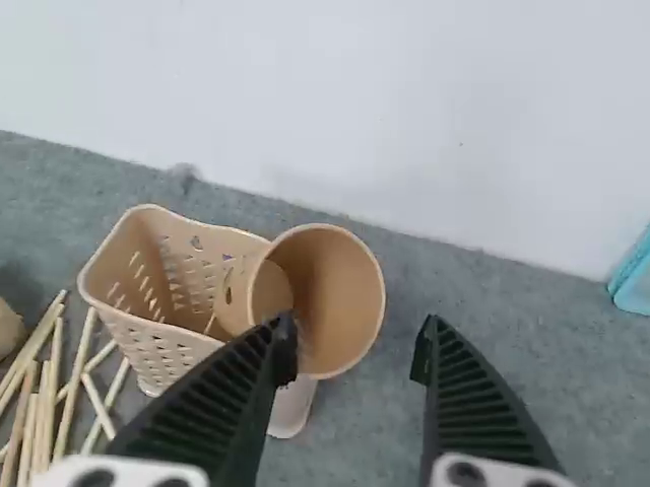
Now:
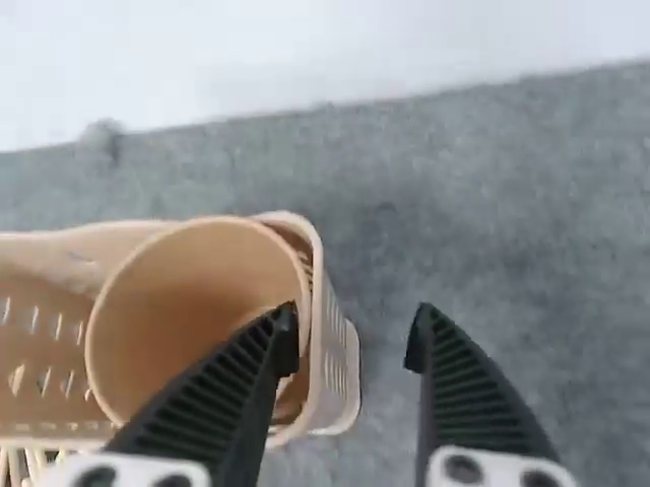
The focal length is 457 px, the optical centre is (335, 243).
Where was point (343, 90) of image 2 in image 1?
[361, 211]
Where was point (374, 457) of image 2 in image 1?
[301, 461]
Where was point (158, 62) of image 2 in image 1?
[252, 147]
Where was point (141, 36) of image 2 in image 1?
[252, 129]
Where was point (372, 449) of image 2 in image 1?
[301, 456]
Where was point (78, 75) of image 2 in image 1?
[194, 132]
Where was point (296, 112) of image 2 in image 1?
[323, 212]
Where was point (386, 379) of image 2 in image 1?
[327, 411]
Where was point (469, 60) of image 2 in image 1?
[447, 226]
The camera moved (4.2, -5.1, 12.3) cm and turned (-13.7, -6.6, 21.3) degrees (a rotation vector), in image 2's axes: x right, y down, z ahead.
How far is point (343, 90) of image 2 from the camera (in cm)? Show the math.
Same point in image 1: (361, 211)
Lens distortion: small
Corrected for the turn = (361, 211) rotated by (13.7, 6.6, -21.3) degrees = (381, 81)
Disparity in x = 381 - 343 = 38 px
Pixels from centre = 381 - 335 = 46 px
Depth = (focal length × move right - pixels from centre × move ahead) / disparity = (457 × 4.2 - 46 × 12.3) / 38 = (1919.4 - 565.8) / 38 = 1353.6 / 38 = 35.6 cm
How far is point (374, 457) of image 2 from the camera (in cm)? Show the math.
Same point in image 1: (301, 461)
Lens distortion: small
Corrected for the turn = (301, 461) rotated by (13.7, 6.6, -21.3) degrees = (410, 330)
Disparity in y = 330 - 457 = -127 px
Pixels from centre = 330 - 243 = 87 px
Depth = (focal length × move down - pixels from centre × move ahead) / disparity = (457 × (-5.1) - 87 × 12.3) / (-127) = (-2330.7 - 1070.1) / (-127) = -3400.8 / (-127) = 26.8 cm
